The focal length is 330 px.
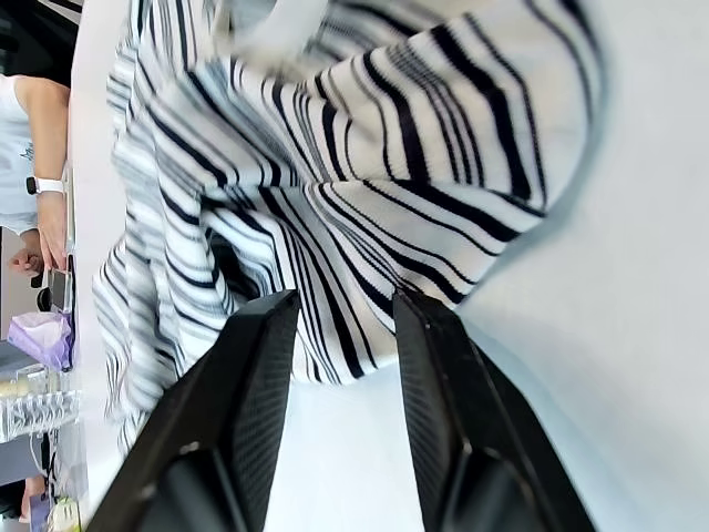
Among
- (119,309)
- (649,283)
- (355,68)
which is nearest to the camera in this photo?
(649,283)

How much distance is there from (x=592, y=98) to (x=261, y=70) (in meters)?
0.099

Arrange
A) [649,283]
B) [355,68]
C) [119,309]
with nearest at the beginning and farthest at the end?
[649,283] → [355,68] → [119,309]

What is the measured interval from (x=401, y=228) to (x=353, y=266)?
0.072ft

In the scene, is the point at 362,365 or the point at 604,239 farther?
the point at 362,365

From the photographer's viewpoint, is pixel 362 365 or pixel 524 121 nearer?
pixel 524 121

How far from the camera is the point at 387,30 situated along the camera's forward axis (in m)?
0.090

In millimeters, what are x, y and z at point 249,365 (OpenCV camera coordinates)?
(-21, 15, 64)

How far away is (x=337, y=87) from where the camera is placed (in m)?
0.100

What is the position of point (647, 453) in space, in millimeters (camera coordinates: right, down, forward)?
(61, 35, 70)

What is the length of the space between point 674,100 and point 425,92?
50 mm

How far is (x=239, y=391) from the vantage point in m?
0.060

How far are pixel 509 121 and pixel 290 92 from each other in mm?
70

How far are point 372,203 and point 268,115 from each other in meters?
0.053

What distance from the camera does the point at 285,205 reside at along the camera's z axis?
0.121 meters

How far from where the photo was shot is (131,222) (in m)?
0.215

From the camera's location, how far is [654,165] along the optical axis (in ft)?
0.219

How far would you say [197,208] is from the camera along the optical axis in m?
0.134

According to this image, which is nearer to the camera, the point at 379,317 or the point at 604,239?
the point at 604,239

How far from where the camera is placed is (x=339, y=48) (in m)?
0.100

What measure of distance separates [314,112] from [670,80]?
0.282 ft

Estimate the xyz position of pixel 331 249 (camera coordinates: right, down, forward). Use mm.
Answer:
(-9, -12, 112)

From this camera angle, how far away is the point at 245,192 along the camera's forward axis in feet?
0.422
